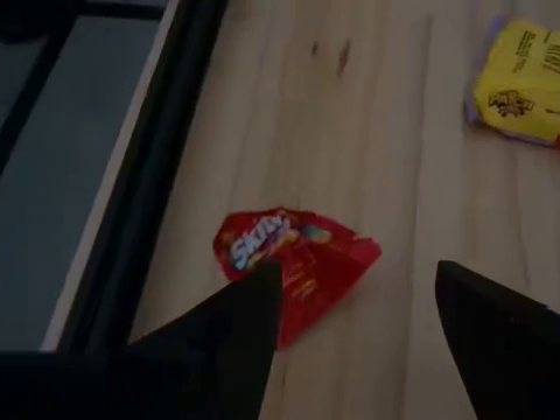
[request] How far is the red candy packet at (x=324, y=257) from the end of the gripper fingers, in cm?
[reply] about 6 centimeters
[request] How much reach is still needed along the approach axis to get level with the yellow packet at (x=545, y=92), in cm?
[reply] about 11 centimeters
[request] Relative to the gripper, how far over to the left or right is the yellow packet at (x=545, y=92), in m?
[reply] 0.10 meters to the right
